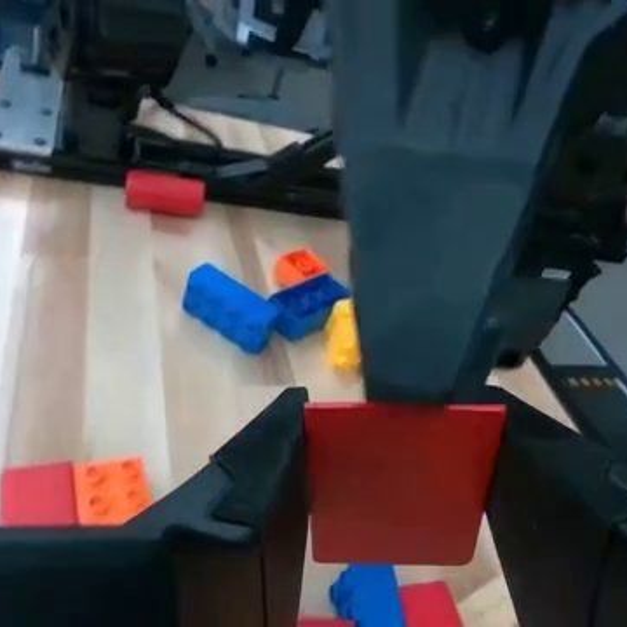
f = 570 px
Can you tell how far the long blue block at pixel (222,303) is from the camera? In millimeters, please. The camera is 381 millimeters from the long blue block at pixel (222,303).
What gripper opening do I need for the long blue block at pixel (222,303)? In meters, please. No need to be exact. 0.03 meters
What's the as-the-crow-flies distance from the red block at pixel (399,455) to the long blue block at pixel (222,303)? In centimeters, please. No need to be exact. I get 30 centimeters.
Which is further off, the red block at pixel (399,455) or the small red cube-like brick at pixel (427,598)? The small red cube-like brick lies farther out.
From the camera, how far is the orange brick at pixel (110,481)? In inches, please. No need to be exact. Estimated at 10 inches.
